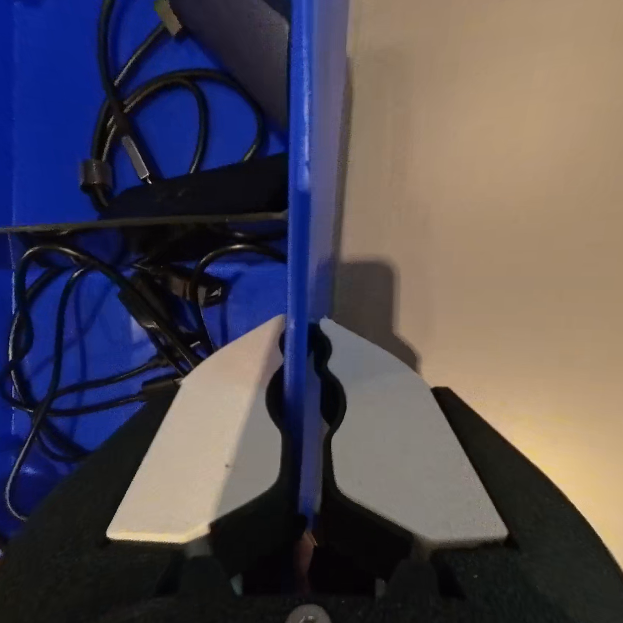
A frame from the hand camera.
Comparing the black hub at (x=203, y=190) and the spot at pixel (x=31, y=202), the more distant object is the spot at pixel (x=31, y=202).
From the viewpoint of this photo, the spot at pixel (x=470, y=253) is twenty-seven centimetres away.
The z-distance from the camera to the spot at pixel (x=617, y=277) is twenty-five centimetres.
In camera coordinates, the spot at pixel (x=178, y=304) has a depth of twenty centimetres.
With the spot at pixel (x=161, y=507) set to zero depth, the spot at pixel (x=323, y=39) sits at five centimetres.
The distance between the camera and the spot at pixel (x=384, y=148) comes out to thirty-one centimetres.
